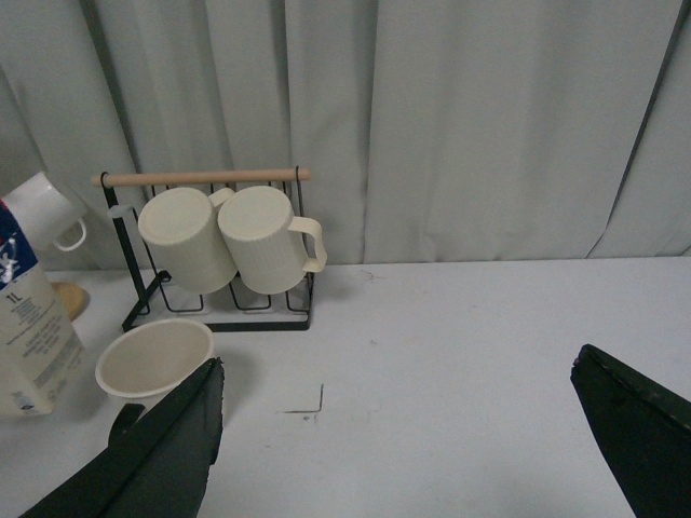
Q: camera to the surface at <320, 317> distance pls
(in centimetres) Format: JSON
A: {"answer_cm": 53.6}
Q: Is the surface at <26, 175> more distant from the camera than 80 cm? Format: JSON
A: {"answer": false}
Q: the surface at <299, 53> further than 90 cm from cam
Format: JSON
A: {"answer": false}
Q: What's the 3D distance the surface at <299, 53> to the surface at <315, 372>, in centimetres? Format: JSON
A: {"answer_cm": 33.7}
